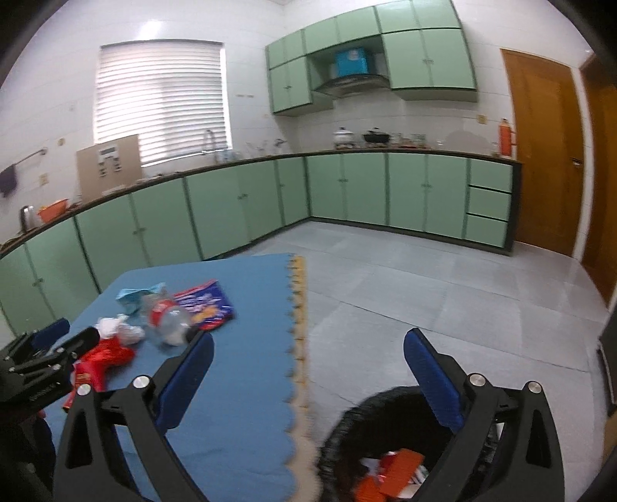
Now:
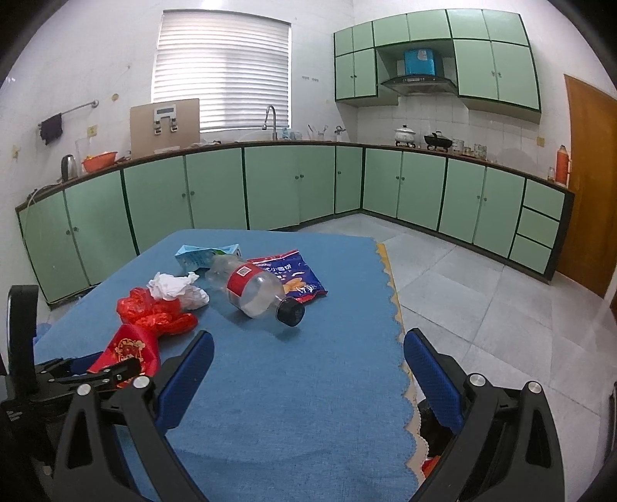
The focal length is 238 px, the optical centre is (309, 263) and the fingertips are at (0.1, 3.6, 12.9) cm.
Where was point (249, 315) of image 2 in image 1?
[171, 344]
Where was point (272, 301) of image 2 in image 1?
[182, 331]
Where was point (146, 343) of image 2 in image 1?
[96, 373]
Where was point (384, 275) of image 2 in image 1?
[289, 289]
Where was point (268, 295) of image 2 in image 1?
[178, 326]
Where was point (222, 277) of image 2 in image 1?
[148, 314]
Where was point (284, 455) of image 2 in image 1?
[191, 451]
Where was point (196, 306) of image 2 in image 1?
[134, 340]
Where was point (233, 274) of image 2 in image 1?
[151, 311]
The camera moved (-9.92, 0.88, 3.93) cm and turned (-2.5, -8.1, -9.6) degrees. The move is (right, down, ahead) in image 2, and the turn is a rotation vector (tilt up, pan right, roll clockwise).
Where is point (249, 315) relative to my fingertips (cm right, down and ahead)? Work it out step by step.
Match in image 1: (171, 344)
Lens distortion: too large to triangulate
Depth ≈ 27.1 cm
Right of the camera ≈ -7.0 cm
Down from the camera ≈ 6.2 cm
From the fingertips = (right, down, depth) - fingertips = (-7.0, 6.2, 27.1) - (0.1, 3.6, 12.9) = (-7.1, 2.6, 14.2) cm
Between the fingers? no
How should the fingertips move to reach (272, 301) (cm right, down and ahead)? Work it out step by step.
Match in image 1: (182, 331)
Lens distortion: too large to triangulate
Depth ≈ 25.8 cm
Right of the camera = (x - centre x) * depth / focal length = (272 - 309) * 25.8 / 238 = -4.0 cm
Down from the camera = (y - centre y) * depth / focal length = (301 - 263) * 25.8 / 238 = 4.1 cm
From the fingertips = (right, down, depth) - fingertips = (-4.0, 4.1, 25.8) - (0.1, 3.6, 12.9) = (-4.1, 0.5, 12.9) cm
Between the fingers? no
